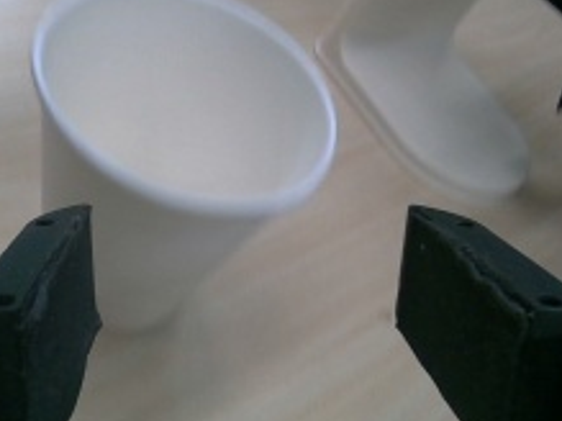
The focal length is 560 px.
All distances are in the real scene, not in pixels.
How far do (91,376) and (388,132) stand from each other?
0.20 m

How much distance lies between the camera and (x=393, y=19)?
325mm

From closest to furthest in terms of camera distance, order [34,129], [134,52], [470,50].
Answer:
[134,52] < [34,129] < [470,50]

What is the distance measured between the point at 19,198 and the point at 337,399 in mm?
139

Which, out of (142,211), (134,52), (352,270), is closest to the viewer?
(142,211)

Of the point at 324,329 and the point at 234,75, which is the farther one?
the point at 324,329

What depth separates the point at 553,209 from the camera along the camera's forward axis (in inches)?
13.53

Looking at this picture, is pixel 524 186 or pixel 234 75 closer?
pixel 234 75

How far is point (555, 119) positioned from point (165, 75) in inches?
13.22

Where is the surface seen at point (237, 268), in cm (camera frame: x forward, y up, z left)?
(22.3, -2.3, 1.8)

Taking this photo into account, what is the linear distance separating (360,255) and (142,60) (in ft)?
0.46

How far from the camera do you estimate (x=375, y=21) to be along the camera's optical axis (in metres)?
0.32

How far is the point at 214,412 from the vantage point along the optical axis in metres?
0.19

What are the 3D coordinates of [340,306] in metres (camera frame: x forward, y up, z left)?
(0.236, -0.040, -0.023)

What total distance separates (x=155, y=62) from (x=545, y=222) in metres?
0.26

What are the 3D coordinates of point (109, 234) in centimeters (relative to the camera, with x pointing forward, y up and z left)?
(13.8, -0.6, 4.4)

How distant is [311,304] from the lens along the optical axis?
23.0 centimetres

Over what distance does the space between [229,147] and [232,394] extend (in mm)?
87

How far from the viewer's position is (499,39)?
0.46 metres

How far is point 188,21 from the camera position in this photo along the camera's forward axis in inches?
6.15

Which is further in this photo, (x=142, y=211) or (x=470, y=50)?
(x=470, y=50)

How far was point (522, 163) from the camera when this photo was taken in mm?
342

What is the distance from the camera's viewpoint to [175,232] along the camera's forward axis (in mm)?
134
